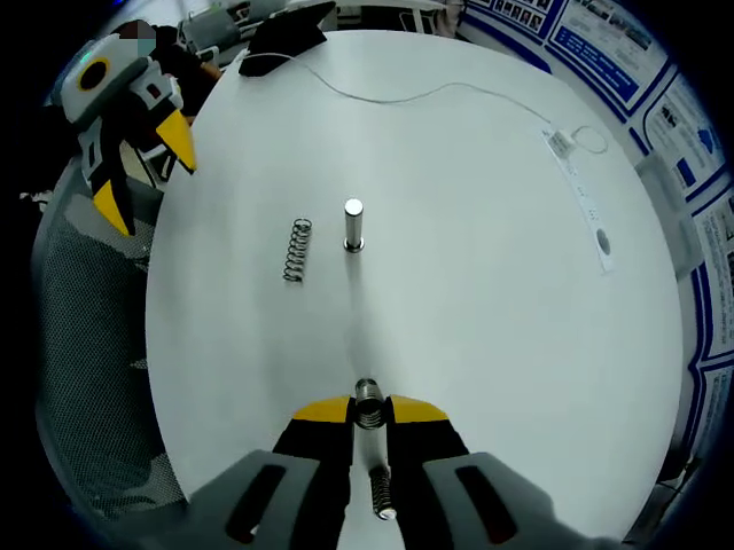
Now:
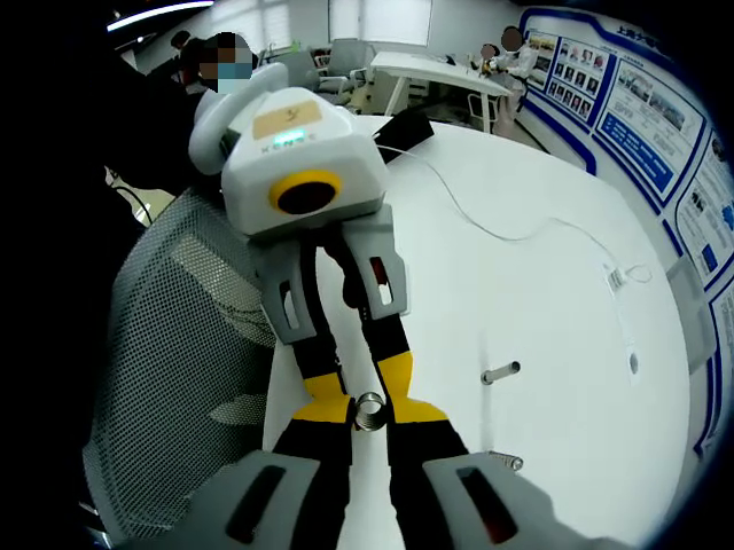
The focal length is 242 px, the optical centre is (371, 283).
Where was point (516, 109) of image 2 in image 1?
[456, 23]
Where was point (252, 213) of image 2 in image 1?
moved
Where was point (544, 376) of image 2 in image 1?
[448, 239]
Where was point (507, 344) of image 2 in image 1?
[381, 201]
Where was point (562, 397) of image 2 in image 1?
[487, 269]
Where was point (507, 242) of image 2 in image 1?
[389, 105]
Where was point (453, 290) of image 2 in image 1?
[308, 157]
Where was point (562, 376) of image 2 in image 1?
[482, 241]
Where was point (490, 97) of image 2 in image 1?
[423, 13]
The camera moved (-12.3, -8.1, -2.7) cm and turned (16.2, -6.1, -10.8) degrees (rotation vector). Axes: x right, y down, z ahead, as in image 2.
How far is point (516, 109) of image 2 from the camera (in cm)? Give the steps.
Same point in image 1: (456, 23)
Lens distortion: too large to triangulate
Estimated depth ≈ 162.9 cm
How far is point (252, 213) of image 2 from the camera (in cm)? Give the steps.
Same point in image 1: it moved, so can't triangulate
Estimated depth ≈ 8.6 cm
